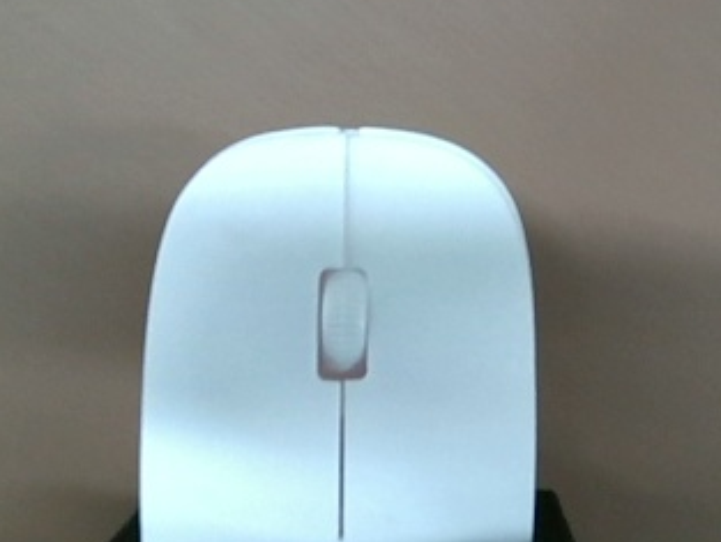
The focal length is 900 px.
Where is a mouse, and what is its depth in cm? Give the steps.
Location: (337, 404)
Edge pixels: (141, 433), (533, 433)
Span in the image = 533 - 141 = 392 px
Real span ≈ 5.6 cm
Distance = focal length * real span / span in the image = 900 * 5.6 / 392 = 12.9 cm
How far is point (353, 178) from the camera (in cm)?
13.0
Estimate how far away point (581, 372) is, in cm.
19.4
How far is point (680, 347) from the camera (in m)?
0.195
